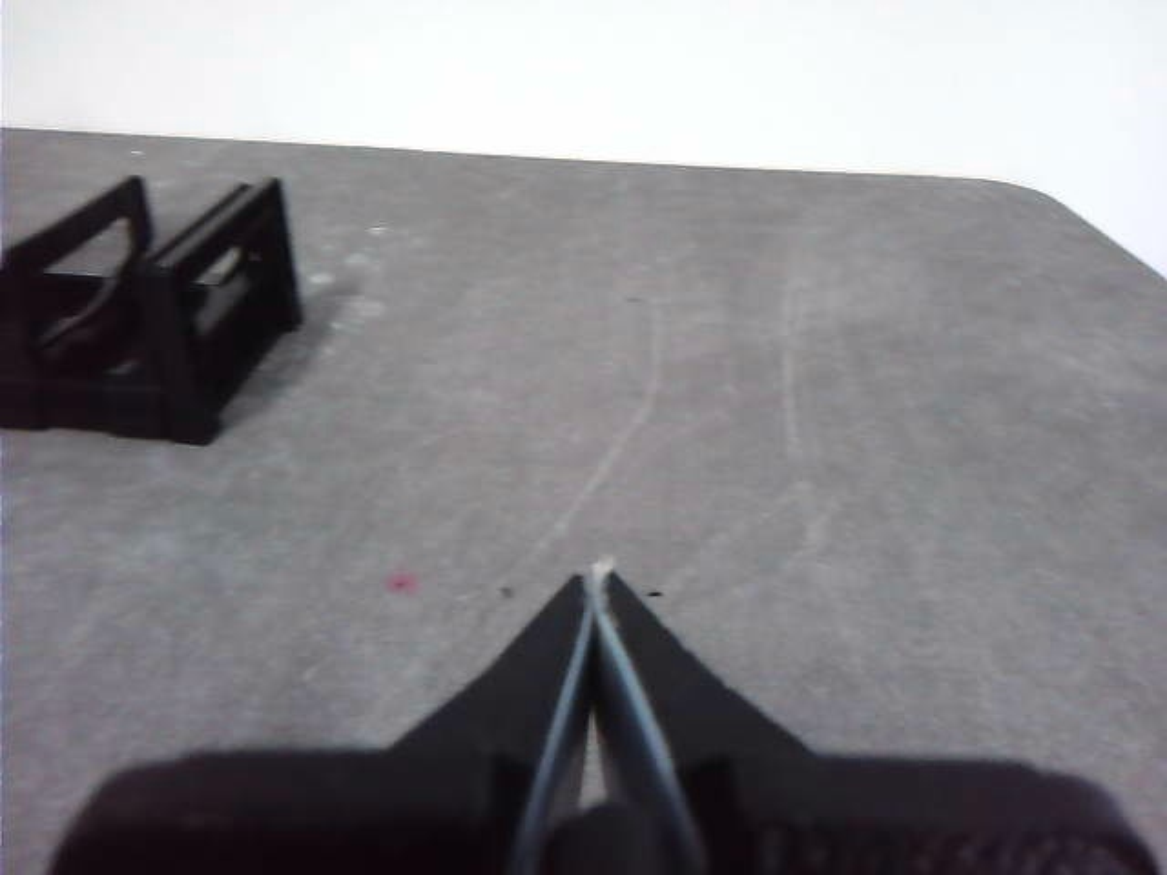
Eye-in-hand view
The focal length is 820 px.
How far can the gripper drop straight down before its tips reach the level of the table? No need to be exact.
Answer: The tool tip's height over the table is 11 cm.
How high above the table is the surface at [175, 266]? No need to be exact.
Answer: The surface at [175, 266] is 8 cm above the table.
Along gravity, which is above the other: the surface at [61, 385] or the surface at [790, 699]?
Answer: Of the surface at [61, 385] and the surface at [790, 699], the surface at [61, 385] is higher.
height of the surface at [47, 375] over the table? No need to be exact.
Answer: Relative to the table, the height of the surface at [47, 375] is 2 cm.
